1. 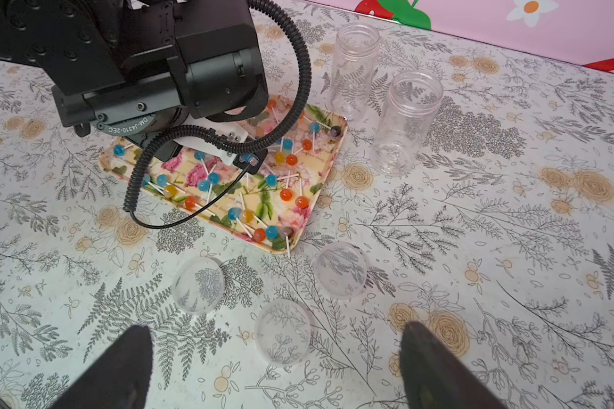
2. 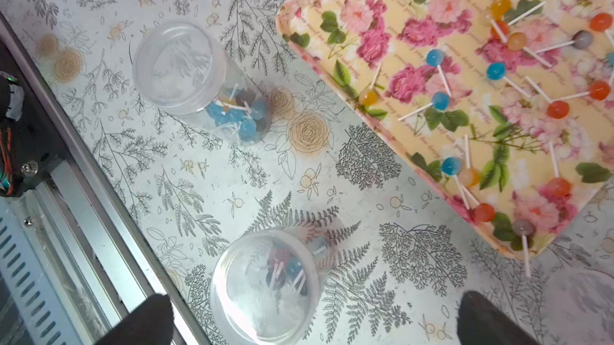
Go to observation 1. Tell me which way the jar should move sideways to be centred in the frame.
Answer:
left
